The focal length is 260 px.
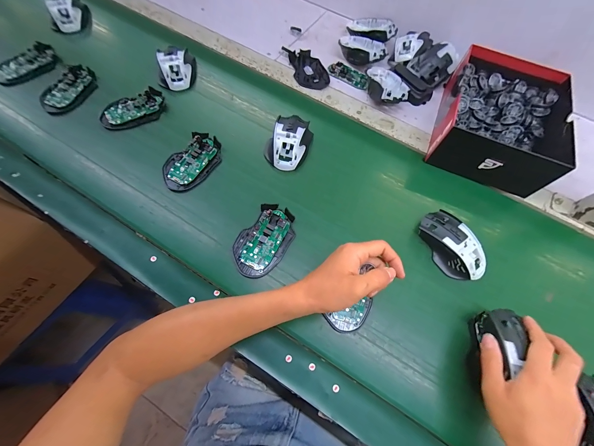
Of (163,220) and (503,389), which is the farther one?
(163,220)

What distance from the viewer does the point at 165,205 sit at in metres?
0.420

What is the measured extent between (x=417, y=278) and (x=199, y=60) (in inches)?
23.92

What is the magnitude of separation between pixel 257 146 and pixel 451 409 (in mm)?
488

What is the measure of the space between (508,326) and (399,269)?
0.172 meters

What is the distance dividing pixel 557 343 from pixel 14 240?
0.839 meters

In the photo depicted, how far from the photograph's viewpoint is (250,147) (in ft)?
1.558

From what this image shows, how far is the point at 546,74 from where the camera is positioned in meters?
0.491

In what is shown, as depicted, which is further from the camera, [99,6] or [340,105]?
[99,6]

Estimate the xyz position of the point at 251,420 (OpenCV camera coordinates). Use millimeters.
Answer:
(-78, 337, 446)

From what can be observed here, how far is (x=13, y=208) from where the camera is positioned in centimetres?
41.6

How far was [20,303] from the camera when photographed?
0.529 metres

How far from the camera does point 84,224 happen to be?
397 mm

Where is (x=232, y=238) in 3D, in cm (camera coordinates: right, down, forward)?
(-9.8, 2.3, 39.9)

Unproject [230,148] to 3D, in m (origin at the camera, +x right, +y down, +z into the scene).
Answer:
(-0.120, -0.134, 0.470)

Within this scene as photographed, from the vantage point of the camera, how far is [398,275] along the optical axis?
305 millimetres

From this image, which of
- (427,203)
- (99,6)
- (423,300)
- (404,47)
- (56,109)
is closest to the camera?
(423,300)

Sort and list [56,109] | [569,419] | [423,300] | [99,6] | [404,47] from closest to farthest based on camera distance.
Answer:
[569,419] → [423,300] → [56,109] → [404,47] → [99,6]

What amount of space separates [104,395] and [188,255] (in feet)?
0.624

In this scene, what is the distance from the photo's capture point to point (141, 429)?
0.855m

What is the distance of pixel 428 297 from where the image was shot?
389 mm

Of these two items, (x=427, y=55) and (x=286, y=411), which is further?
(x=427, y=55)

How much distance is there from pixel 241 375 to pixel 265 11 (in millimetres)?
851
